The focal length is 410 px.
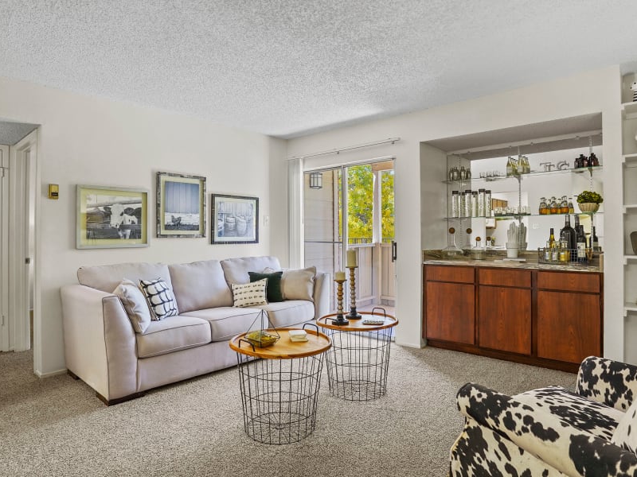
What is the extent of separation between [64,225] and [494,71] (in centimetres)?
394

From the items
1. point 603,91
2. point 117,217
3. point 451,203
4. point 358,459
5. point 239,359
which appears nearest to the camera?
point 358,459

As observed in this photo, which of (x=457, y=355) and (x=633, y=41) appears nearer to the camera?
(x=633, y=41)

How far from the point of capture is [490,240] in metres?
4.56

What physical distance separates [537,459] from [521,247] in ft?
10.8

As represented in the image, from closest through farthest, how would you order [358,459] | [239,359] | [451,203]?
[358,459], [239,359], [451,203]

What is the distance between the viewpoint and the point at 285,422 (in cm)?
259

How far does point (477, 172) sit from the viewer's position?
4.65 meters

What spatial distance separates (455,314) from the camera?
13.8ft

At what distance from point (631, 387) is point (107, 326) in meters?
3.03

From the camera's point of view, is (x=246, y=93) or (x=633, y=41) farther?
(x=246, y=93)

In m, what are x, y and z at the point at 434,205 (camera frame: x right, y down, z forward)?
(1.31, -0.37, 4.67)

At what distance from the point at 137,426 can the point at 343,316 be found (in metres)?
1.59

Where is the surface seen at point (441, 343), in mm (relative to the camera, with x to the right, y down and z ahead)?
(1308, 1112, 4380)

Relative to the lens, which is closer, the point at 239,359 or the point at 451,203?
the point at 239,359

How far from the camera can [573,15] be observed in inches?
98.8

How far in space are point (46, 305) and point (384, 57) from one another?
3.50m

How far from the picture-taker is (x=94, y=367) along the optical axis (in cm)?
307

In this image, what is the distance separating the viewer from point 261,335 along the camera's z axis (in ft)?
8.51

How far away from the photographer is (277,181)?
563cm

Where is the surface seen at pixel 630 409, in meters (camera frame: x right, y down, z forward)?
(0.91, 0.50, 1.21)

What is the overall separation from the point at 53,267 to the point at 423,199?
3.63m

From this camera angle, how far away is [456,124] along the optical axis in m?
4.19
